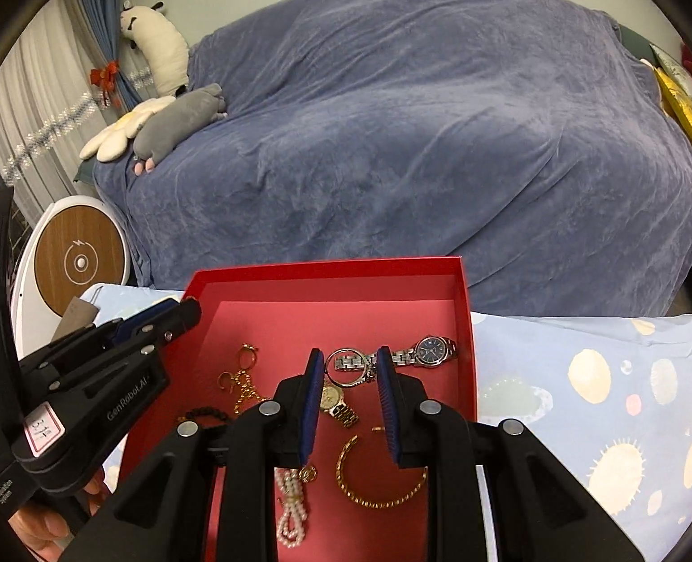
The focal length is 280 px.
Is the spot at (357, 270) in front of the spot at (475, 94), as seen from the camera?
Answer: Yes
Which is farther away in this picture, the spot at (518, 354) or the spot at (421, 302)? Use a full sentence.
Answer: From the camera's viewpoint, the farther of the spot at (518, 354) and the spot at (421, 302) is the spot at (421, 302).
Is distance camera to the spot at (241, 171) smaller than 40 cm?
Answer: No
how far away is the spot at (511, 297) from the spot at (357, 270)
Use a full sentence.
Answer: The spot at (511, 297) lies at a distance from the spot at (357, 270) of about 54 cm.
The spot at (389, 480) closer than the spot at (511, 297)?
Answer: Yes
